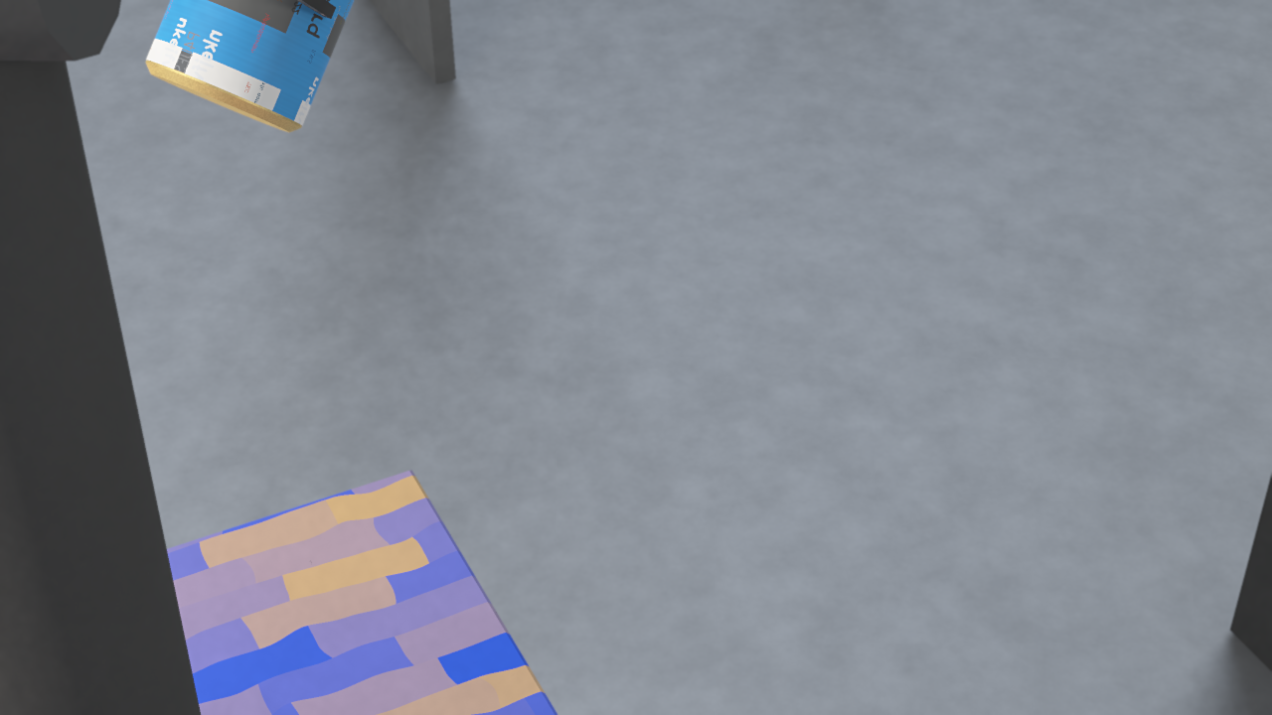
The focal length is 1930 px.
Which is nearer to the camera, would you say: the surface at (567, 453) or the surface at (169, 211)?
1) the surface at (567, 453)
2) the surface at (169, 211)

1

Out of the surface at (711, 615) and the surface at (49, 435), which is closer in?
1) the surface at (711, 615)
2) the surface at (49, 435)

2

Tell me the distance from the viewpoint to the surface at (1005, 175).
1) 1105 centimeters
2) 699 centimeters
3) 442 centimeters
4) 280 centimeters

4

